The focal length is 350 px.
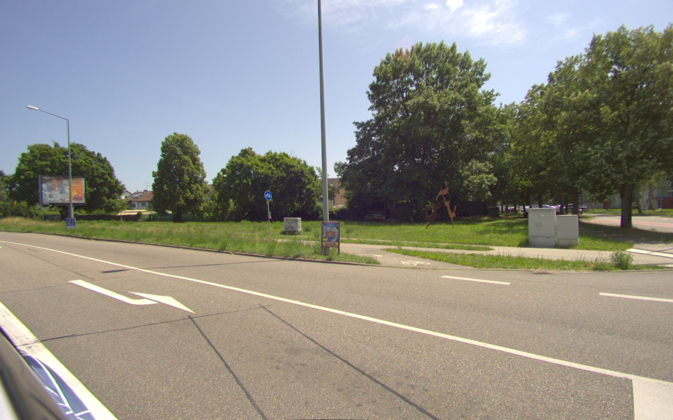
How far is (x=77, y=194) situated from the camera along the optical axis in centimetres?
3582

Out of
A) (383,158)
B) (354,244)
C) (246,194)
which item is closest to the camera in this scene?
(354,244)

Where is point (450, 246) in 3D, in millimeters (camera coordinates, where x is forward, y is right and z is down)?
(15215, 5207, 1584)

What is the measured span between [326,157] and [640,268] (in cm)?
928

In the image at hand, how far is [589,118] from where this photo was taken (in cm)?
2174

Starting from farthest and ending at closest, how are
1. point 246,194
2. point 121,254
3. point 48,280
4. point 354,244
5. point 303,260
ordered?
point 246,194 > point 354,244 > point 121,254 > point 303,260 > point 48,280

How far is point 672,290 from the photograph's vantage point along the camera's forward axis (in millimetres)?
6499

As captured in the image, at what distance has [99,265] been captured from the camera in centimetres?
1092

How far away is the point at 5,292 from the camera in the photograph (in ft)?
22.8

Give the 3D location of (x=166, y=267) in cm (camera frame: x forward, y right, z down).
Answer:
(1019, -481, 167)

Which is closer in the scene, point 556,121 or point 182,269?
point 182,269

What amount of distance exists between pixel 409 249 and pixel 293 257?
15.7 feet

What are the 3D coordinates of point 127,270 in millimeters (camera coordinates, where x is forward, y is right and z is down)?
(9814, -5719, 1682)

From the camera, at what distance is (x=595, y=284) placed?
713 cm

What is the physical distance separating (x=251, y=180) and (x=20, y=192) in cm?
4707

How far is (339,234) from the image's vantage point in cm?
1216

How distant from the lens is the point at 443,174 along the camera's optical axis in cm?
4095

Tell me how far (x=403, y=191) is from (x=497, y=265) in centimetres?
2793

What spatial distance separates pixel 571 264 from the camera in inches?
378

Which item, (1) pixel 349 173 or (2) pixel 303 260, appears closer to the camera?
(2) pixel 303 260

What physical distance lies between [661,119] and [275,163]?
3937 centimetres

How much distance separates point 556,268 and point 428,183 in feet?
95.6

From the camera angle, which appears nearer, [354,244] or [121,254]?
[121,254]
